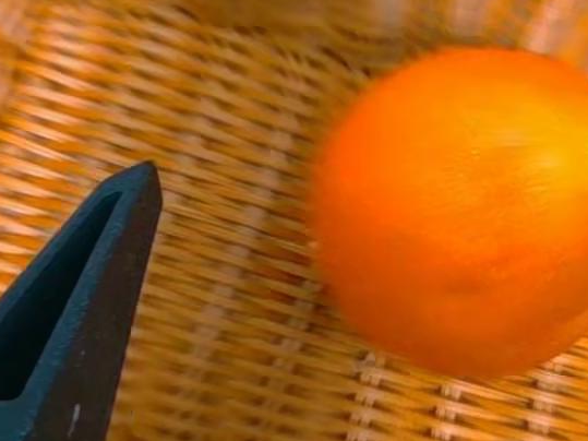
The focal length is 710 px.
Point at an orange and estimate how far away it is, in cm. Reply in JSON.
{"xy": [481, 211], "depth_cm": 12.9}
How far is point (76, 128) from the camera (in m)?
0.203
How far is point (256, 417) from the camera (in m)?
0.194
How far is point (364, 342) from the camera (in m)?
0.197
